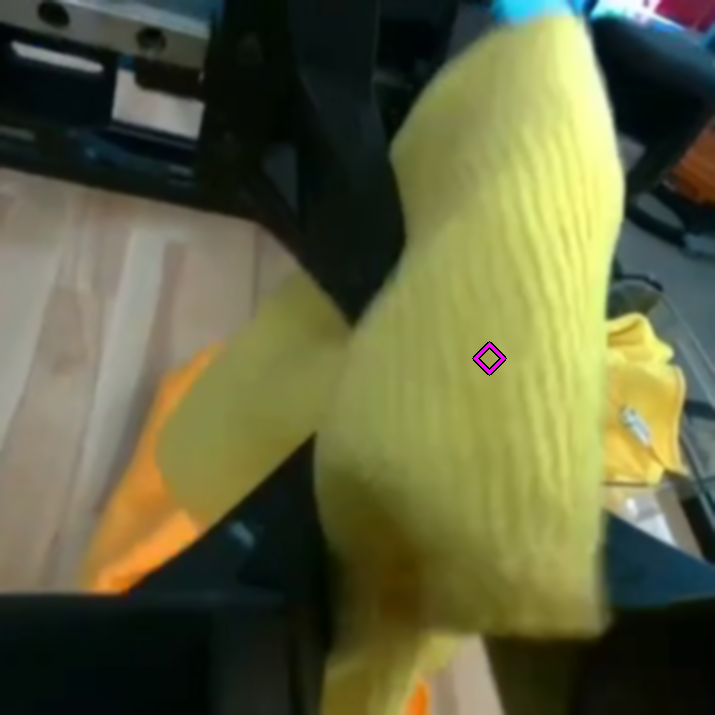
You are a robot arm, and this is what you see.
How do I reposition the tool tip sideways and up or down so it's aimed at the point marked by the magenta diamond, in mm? right by 5, up by 30
